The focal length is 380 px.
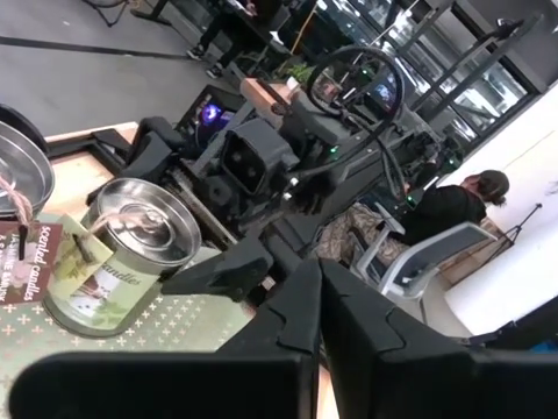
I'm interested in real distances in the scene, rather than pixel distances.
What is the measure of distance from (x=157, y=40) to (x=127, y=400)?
4.772 meters

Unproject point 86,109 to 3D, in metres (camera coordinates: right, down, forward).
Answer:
(-1.191, -0.615, 2.347)

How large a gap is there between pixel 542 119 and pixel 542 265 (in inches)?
57.68

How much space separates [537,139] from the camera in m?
3.740

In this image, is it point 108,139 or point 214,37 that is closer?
point 108,139

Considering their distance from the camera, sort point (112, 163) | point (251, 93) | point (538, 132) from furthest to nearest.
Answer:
point (538, 132), point (251, 93), point (112, 163)

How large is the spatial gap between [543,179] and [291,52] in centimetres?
289.2

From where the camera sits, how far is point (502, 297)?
3.810 metres

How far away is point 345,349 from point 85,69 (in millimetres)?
3121

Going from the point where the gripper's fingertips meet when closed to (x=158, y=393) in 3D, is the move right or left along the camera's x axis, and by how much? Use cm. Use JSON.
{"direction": "left", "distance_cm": 2.4}

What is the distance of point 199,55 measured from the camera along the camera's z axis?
4.293 metres

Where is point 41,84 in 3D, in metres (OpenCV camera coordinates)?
(-1.386, -0.729, 2.210)

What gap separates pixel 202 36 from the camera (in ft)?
13.832

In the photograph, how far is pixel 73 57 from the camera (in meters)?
2.684

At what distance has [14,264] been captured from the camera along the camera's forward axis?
208 mm

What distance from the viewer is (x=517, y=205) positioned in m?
3.882

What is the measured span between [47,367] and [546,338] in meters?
0.669

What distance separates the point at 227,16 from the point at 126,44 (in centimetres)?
111.6

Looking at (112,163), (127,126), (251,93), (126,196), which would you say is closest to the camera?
(126,196)

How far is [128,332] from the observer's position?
1.052 ft

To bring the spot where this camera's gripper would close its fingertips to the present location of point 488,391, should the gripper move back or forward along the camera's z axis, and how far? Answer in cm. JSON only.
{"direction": "back", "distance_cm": 7.4}

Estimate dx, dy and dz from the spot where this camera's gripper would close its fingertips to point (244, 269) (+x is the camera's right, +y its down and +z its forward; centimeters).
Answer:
(-3.9, 2.7, 18.7)

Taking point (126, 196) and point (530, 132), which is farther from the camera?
point (530, 132)

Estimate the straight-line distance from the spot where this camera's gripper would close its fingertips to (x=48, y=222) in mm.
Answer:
175

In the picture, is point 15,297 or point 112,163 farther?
point 112,163

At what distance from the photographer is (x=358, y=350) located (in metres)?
0.067

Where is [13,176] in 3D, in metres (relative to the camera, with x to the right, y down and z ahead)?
(-0.153, -0.019, 0.219)
